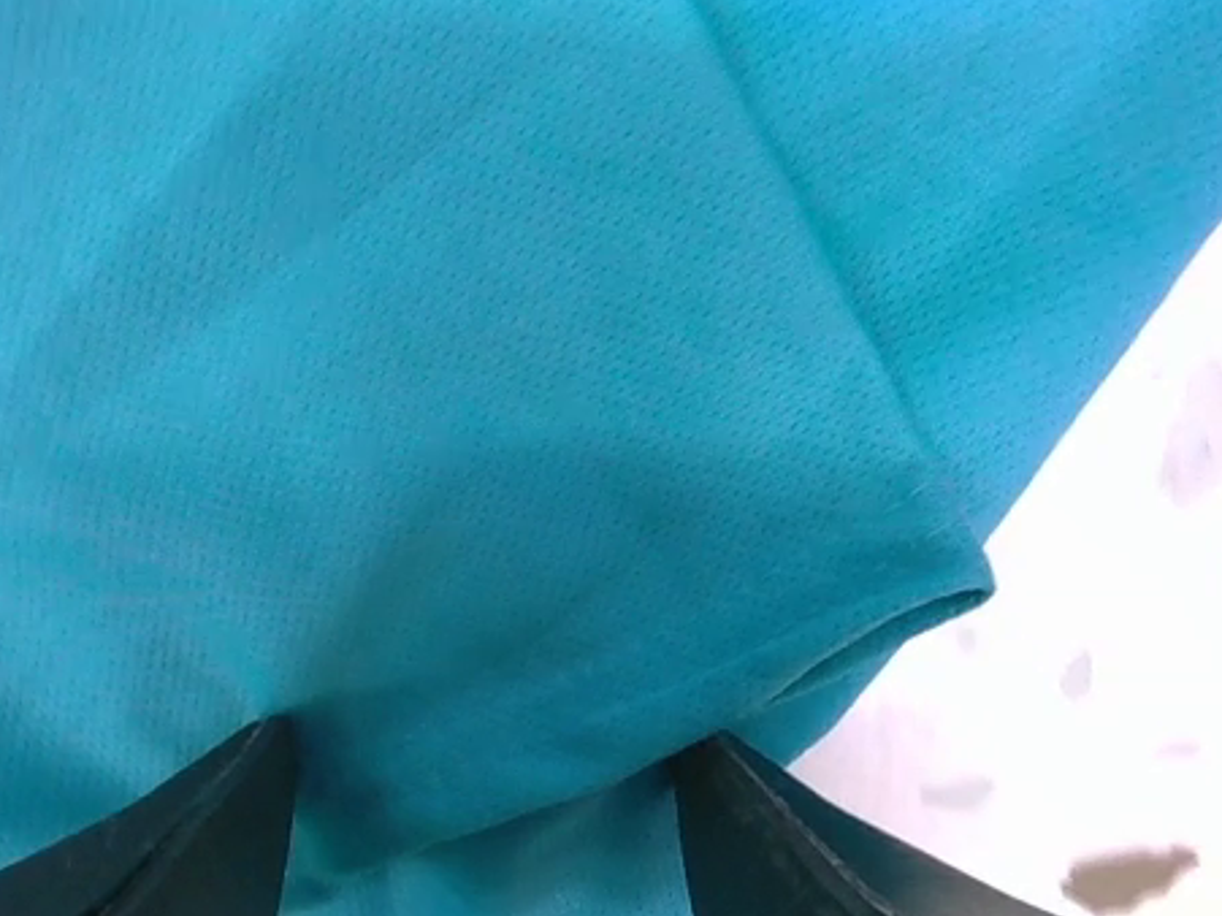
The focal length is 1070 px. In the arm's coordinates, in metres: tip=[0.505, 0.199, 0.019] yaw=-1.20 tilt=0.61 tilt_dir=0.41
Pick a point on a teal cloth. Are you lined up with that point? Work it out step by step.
Teal cloth: pixel (502, 364)
Spot straight below the gripper: (480, 741)
Error right in the picture ~ 0.003 m
Error up in the picture ~ 0.051 m
Picture right, in the arm's axes = (cos(yaw), sin(yaw)) = (cos(-1.20), sin(-1.20)) = (0.362, -0.932)
Picture up, in the arm's axes = (-sin(yaw), cos(yaw)) = (0.932, 0.362)
Move = error right * picture right + error up * picture up = 0.003 * (0.362, -0.932) + 0.051 * (0.932, 0.362) = (0.049, 0.016) m
Target = tip + move = (0.505, 0.199) + (0.049, 0.016) = (0.554, 0.215) m
Length of the move = sqrt(0.049**2 + 0.016**2) = 0.052 m
Lined up (within 0.02 m)? 0.052 >= 0.02, so no
